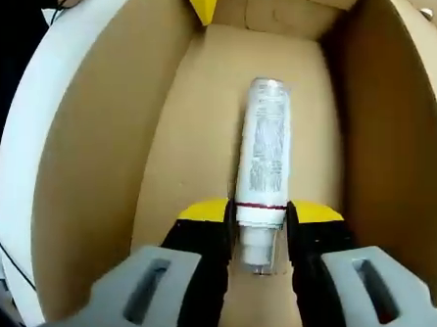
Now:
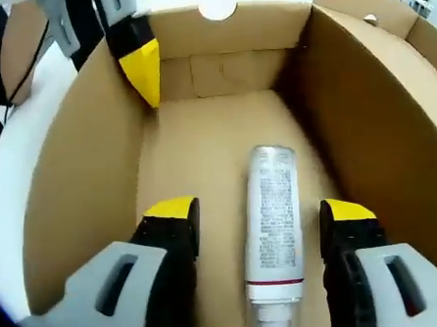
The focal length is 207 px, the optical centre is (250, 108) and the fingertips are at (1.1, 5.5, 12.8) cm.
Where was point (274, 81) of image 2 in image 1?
[321, 35]
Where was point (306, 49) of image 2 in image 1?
[357, 16]
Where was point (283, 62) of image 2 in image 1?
[334, 21]
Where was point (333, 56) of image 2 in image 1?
[379, 31]
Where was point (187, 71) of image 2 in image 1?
[243, 3]
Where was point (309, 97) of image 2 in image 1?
[347, 60]
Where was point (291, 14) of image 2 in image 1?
out of view
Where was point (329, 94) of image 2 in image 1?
[365, 63]
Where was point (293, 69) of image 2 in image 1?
[341, 30]
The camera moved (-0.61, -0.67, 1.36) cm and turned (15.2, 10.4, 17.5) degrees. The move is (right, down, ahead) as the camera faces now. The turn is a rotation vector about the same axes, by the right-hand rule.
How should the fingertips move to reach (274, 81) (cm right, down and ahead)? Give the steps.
Match in image 1: (321, 35)
Lens distortion: too large to triangulate
Depth by eye ~ 20.7 cm
Right of the camera = (x - centre x) * depth / focal length = (274 - 250) * 20.7 / 207 = 2.4 cm
Down from the camera = (y - centre y) * depth / focal length = (81 - 108) * 20.7 / 207 = -2.7 cm
From the fingertips = (right, down, depth) - fingertips = (2.4, -2.7, 20.7) - (1.1, 5.5, 12.8) = (1.3, -8.2, 7.9) cm
Between the fingers? no
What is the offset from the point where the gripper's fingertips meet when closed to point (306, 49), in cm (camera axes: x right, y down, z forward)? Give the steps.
Match in image 1: (357, 16)
Lens distortion: too large to triangulate
Depth by eye ~ 17.7 cm
Right of the camera ~ 5.0 cm
Down from the camera ~ -5.3 cm
From the fingertips = (right, down, depth) - fingertips = (5.0, -5.3, 17.7) - (1.1, 5.5, 12.8) = (3.9, -10.8, 4.9) cm
Between the fingers? no
